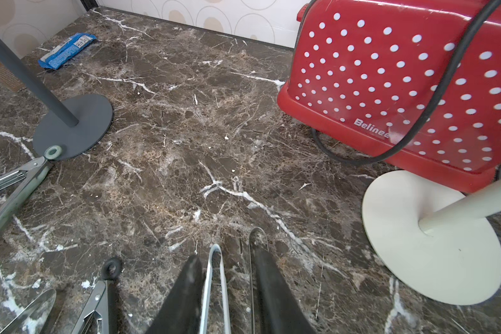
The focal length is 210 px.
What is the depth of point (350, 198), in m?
0.281
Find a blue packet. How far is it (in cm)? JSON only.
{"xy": [74, 43], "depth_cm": 51.1}
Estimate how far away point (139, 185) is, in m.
0.316
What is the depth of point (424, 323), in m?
0.211
